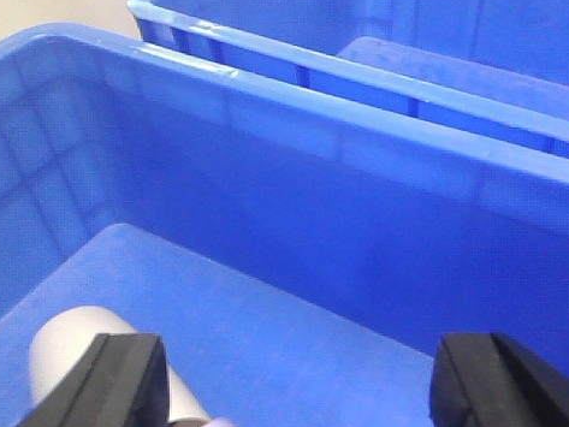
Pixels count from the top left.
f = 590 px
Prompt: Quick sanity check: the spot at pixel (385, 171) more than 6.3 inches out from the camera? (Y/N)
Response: Y

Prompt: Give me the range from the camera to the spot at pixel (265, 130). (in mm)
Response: Approx. 312 millimetres

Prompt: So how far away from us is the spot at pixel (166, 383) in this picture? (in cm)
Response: Approx. 11.7 centimetres

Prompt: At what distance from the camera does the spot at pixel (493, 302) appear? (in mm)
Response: Approx. 301 millimetres

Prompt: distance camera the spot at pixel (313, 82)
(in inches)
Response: Approx. 13.0 inches

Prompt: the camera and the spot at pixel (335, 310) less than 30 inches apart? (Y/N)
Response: Y

